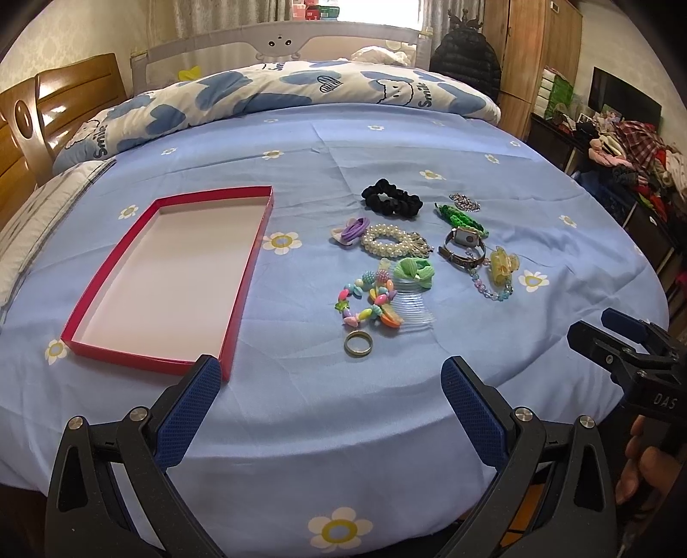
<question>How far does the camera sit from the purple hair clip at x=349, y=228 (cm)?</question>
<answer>It's 31.6 cm away.</answer>
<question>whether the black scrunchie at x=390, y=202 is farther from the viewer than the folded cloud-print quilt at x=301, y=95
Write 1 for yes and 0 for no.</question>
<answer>0</answer>
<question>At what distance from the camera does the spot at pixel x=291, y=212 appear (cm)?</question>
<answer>The spot at pixel x=291, y=212 sits about 36.4 cm away.</answer>
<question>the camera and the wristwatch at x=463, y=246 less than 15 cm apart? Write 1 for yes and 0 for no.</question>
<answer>0</answer>
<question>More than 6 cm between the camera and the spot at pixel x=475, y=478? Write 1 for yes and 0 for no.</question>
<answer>1</answer>
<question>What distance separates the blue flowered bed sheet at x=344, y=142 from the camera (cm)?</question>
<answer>It's roughly 56.0 cm from the lens.</answer>
